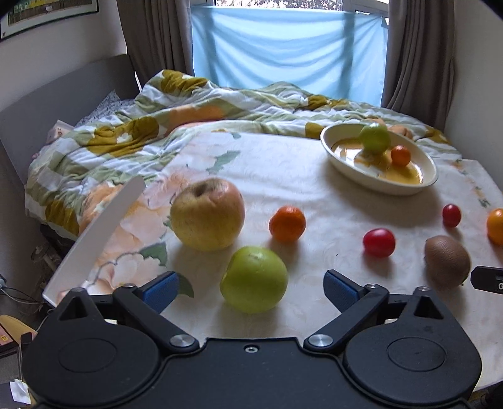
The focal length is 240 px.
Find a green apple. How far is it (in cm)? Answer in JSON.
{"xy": [254, 283], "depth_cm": 15.2}
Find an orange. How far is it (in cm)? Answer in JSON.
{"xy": [287, 225], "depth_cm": 21.3}
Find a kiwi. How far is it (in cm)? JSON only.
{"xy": [448, 260], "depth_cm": 16.0}
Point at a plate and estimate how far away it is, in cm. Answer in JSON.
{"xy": [365, 175], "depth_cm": 25.5}
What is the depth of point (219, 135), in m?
0.415
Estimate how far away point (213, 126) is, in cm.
77.6
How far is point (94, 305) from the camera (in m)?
0.072
